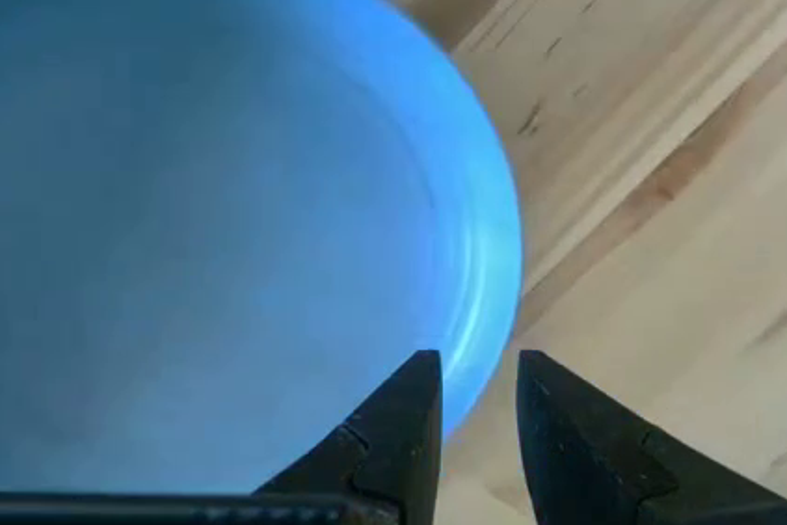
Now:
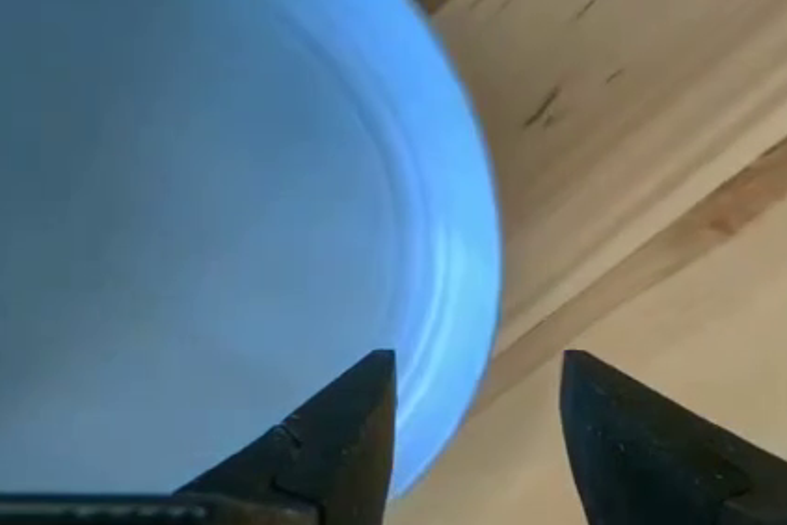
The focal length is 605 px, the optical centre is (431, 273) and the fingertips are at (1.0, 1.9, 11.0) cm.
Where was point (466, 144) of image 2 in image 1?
[490, 155]
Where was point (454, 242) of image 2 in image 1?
[480, 233]
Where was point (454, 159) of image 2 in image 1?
[479, 168]
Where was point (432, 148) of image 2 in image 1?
[459, 160]
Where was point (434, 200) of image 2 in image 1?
[463, 202]
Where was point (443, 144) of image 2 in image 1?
[468, 156]
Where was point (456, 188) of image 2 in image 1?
[482, 192]
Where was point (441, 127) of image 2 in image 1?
[466, 142]
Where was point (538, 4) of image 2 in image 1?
[524, 40]
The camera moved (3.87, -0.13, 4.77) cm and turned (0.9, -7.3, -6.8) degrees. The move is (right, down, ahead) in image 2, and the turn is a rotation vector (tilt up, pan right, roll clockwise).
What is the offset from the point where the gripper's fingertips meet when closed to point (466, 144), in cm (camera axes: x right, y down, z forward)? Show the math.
In image 1: (490, 155)
Lens distortion: small
Corrected for the turn = (490, 155) rotated by (-0.9, 7.3, 6.8) degrees = (582, 175)
Shift in x = 582 - 466 = 116 px
Pixels from centre = 582 - 431 = 151 px
Depth = (focal length × move right - pixels from centre × move ahead) / shift = (605 × 3.87 - 151 × 4.77) / 116 = (2341.35 - 720.27) / 116 = 1621.08 / 116 = 14.0 cm
Right of the camera = (x - centre x) × depth / focal length = (466 - 431) × 14.0 / 605 = 0.8 cm
Down from the camera = (y - centre y) × depth / focal length = (144 - 273) × 14.0 / 605 = -3.0 cm
From the fingertips = (right, down, depth) - fingertips = (0.8, -3.0, 14.0) - (1.0, 1.9, 11.0) = (-0.2, -4.9, 3.0) cm
Is that point where the fingertips would close? no
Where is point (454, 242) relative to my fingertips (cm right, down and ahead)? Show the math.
In image 1: (480, 233)
Lens distortion: small
Corrected for the turn = (480, 233) rotated by (-0.9, 7.3, 6.8) degrees = (563, 253)
Shift in x = 563 - 454 = 109 px
Pixels from centre = 563 - 431 = 132 px
Depth = (focal length × move right - pixels from centre × move ahead) / shift = (605 × 3.87 - 132 × 4.77) / 109 = (2341.35 - 629.64) / 109 = 1711.71 / 109 = 15.7 cm
Right of the camera = (x - centre x) × depth / focal length = (454 - 431) × 15.7 / 605 = 0.6 cm
Down from the camera = (y - centre y) × depth / focal length = (242 - 273) × 15.7 / 605 = -0.8 cm
From the fingertips = (right, down, depth) - fingertips = (0.6, -0.8, 15.7) - (1.0, 1.9, 11.0) = (-0.4, -2.7, 4.7) cm
Is that point where the fingertips would close? no
